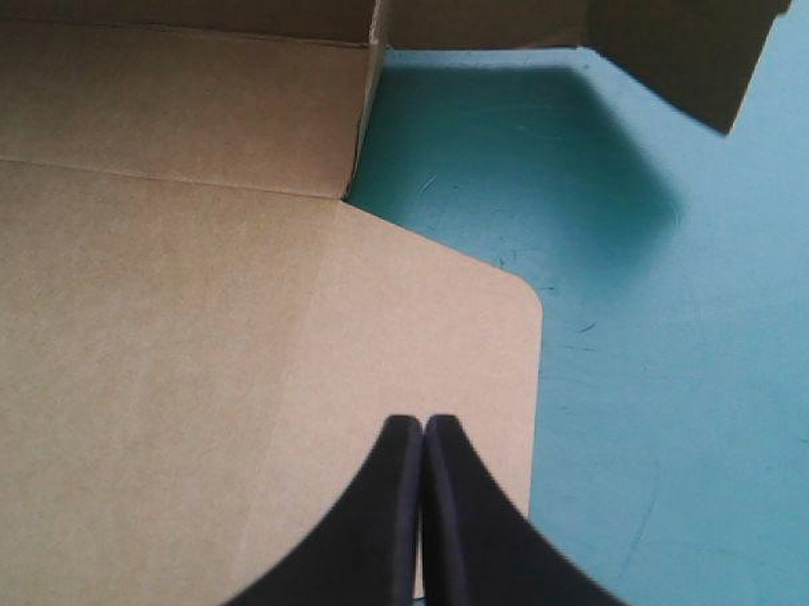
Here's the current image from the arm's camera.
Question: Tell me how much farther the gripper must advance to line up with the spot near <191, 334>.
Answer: 5.6 inches or so.

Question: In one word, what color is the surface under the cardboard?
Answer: Teal

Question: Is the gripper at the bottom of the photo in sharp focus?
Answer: No, the gripper at the bottom looks blurry.

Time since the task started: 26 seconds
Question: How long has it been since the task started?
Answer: It has been 26 seconds since the task started.

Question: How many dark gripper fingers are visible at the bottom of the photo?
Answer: Two dark gripper fingers are visible.

